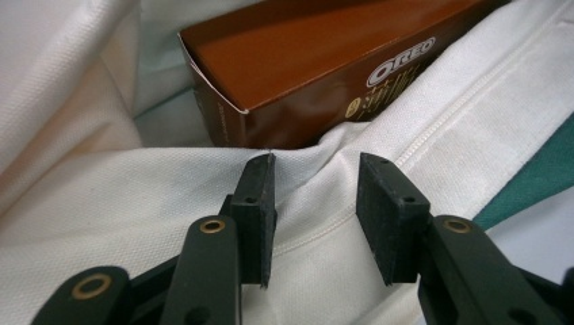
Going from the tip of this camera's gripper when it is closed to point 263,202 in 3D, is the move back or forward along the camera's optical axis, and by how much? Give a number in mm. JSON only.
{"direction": "back", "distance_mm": 41}

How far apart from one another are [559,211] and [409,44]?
134 mm

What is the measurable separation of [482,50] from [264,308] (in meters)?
0.137

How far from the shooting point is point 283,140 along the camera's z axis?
0.101 metres

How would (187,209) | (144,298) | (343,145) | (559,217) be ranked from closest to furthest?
(144,298) → (187,209) → (343,145) → (559,217)

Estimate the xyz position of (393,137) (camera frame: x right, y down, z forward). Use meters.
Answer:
(0.039, -0.009, 0.108)

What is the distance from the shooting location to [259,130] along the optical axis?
8.7cm

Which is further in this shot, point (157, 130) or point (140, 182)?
point (157, 130)

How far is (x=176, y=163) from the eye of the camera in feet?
0.278

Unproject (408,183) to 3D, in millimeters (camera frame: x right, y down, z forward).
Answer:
(32, 6, 79)

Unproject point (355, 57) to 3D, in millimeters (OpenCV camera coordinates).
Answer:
(25, -39, 109)

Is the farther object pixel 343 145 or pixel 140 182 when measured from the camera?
pixel 343 145

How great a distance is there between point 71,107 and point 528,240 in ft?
0.694

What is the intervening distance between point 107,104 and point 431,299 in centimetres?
10.1

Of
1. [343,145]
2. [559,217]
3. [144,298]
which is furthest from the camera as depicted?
[559,217]

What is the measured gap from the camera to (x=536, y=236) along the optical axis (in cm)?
15.8

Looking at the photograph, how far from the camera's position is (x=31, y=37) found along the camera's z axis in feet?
0.221

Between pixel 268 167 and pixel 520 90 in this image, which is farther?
pixel 520 90

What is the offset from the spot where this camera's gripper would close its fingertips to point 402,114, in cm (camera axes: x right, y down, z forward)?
(3.6, -2.6, 0.1)

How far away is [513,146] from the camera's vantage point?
0.343ft

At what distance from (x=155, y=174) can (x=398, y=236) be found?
0.068 meters

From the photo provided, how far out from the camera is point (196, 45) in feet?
0.333

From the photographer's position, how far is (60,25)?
0.225 ft

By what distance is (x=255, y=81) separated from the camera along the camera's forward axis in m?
0.096

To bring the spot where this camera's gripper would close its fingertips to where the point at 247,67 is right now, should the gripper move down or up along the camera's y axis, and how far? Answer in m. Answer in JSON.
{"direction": "up", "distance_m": 0.040}

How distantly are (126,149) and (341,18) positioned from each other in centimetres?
9.5

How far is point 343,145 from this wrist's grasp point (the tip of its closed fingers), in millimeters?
19
